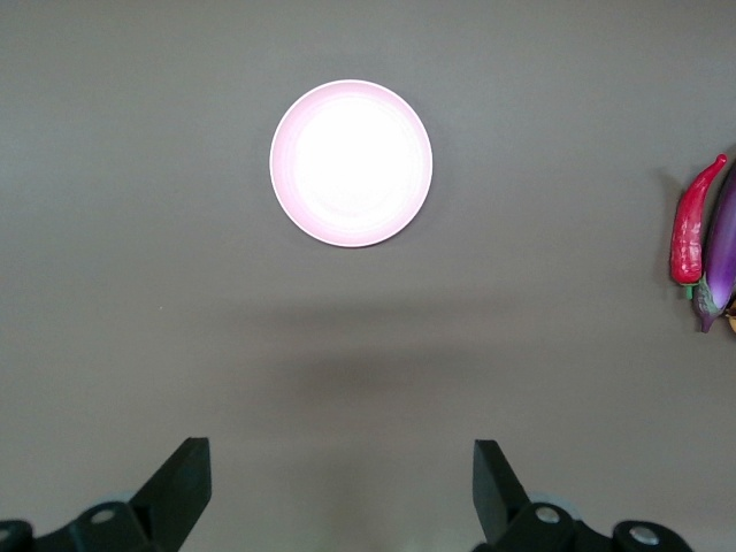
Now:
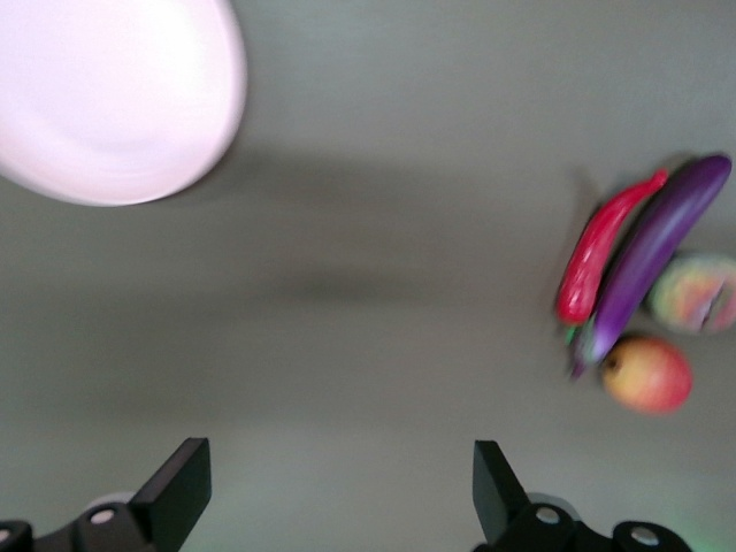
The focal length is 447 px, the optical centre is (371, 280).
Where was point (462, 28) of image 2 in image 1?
[556, 102]
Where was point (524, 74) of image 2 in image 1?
[603, 119]
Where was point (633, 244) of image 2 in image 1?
[719, 213]
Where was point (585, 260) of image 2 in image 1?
[684, 233]
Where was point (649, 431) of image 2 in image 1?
out of view
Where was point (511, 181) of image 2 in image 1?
[611, 188]
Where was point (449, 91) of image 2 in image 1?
[555, 140]
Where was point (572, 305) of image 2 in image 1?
[684, 270]
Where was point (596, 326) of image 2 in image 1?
[709, 283]
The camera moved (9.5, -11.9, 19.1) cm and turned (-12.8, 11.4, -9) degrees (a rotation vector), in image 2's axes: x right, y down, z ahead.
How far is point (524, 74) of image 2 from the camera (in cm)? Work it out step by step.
Match in image 1: (603, 119)
Lens distortion: small
With the camera's turn undone = (603, 119) rotated by (12.8, -11.4, 9) degrees = (546, 49)
Parallax in y = 49 - 74 = -25 px
Pixels from centre = 49 - 280 = -231 px
Depth = (focal length × move down - pixels from centre × move ahead) / parallax = (447 × (-11.9) - (-231) × 19.1) / (-25) = (-5319.3 - (-4412.1)) / (-25) = -907.2 / (-25) = 36.3 cm
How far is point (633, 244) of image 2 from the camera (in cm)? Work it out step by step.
Match in image 1: (719, 213)
Lens distortion: small
With the camera's turn undone = (719, 213) rotated by (12.8, -11.4, 9) degrees = (618, 167)
Parallax in y = 167 - 244 = -77 px
Pixels from centre = 167 - 280 = -113 px
Depth = (focal length × move down - pixels from centre × move ahead) / parallax = (447 × (-11.9) - (-113) × 19.1) / (-77) = (-5319.3 - (-2158.3)) / (-77) = -3161 / (-77) = 41.1 cm
